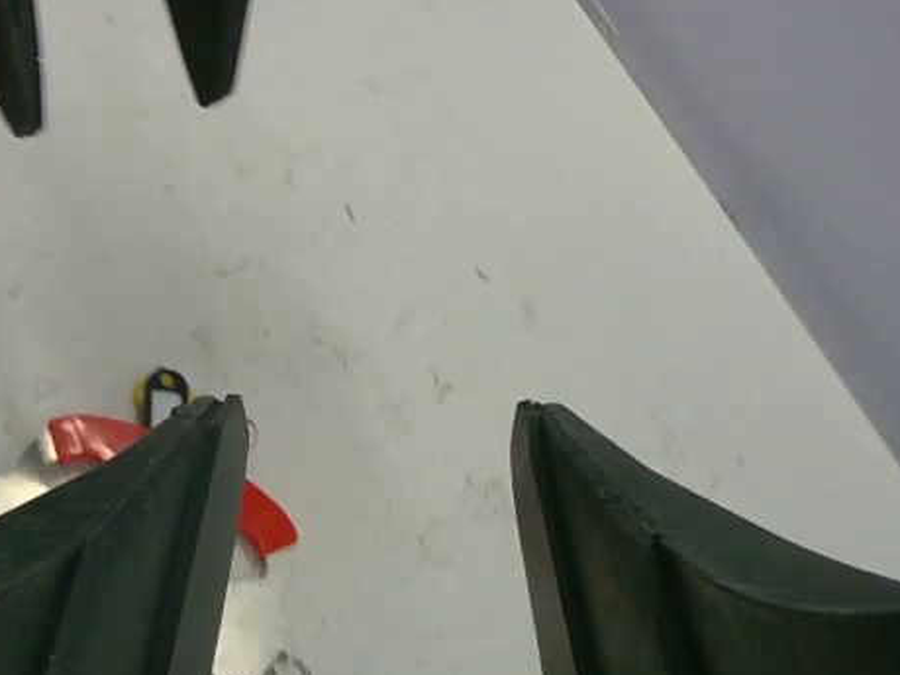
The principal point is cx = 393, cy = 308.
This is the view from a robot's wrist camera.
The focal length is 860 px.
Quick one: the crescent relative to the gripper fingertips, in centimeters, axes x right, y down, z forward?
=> (-5.4, 7.6, 22.8)
